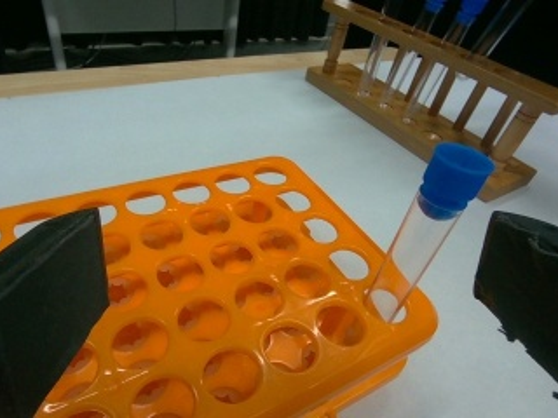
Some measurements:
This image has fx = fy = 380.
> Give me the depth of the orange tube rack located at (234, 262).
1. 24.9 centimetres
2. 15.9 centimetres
2
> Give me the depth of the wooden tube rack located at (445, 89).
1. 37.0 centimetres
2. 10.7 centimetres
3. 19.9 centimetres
1
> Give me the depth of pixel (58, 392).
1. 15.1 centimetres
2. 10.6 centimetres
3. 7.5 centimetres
2
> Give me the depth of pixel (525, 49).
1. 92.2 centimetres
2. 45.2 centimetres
1
